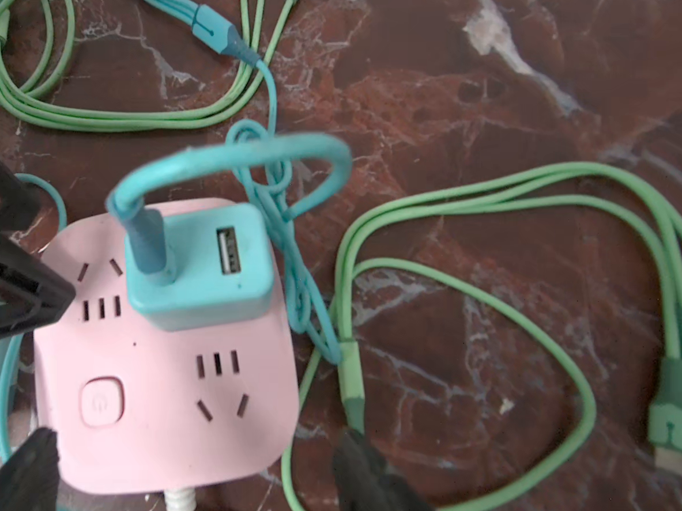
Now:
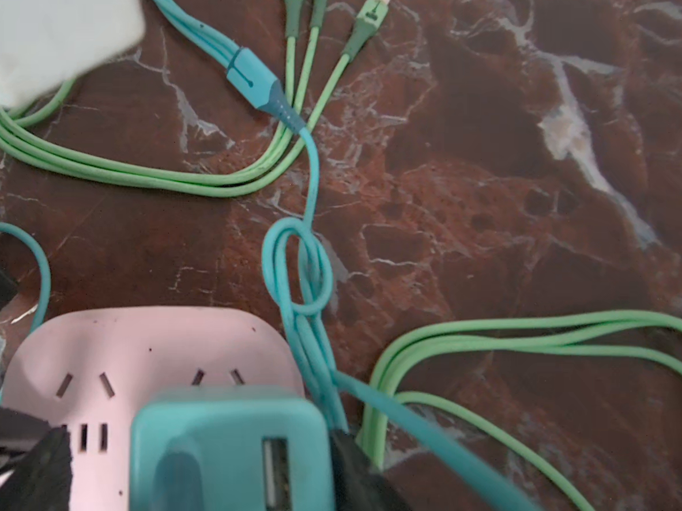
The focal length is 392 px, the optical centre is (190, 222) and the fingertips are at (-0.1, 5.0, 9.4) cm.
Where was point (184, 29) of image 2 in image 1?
out of view
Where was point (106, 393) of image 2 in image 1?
[116, 272]
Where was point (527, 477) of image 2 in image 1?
[484, 315]
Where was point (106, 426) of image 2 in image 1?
[119, 297]
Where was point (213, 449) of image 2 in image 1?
[180, 239]
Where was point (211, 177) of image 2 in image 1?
[188, 112]
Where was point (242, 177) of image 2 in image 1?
[213, 108]
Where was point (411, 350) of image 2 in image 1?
[369, 224]
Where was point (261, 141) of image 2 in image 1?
[227, 79]
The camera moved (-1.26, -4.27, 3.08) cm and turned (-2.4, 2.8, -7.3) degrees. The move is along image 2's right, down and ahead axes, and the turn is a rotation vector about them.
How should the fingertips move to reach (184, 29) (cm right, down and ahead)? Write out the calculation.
Same point in image 1: out of view, so can't triangulate
Depth by eye ≈ 17.8 cm
Right of the camera ≈ -0.3 cm
Down from the camera ≈ -8.3 cm
Offset = (right, down, depth) − fingertips = (-0.3, -8.3, 17.8) − (-0.1, 5.0, 9.4) = (-0.2, -13.3, 8.4) cm
Between the fingers? no
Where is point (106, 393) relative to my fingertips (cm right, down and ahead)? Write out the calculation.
Same point in image 1: (116, 272)
Lens distortion: small
Corrected for the turn = (116, 272) rotated by (2.4, -2.8, 7.3) degrees = (92, 245)
Parallax in y = 245 − 393 = -148 px
Pixels from centre = 245 − 222 = 23 px
Depth = (focal length × move down − pixels from centre × move ahead) / parallax = (392 × (-4.27) − 23 × 3.08) / (-148) = (-1673.84 − 70.84) / (-148) = -1744.68 / (-148) = 11.8 cm
Right of the camera ≈ -2.5 cm
Down from the camera ≈ 4.8 cm
Offset = (right, down, depth) − fingertips = (-2.5, 4.8, 11.8) − (-0.1, 5.0, 9.4) = (-2.4, -0.2, 2.4) cm
Between the fingers? no
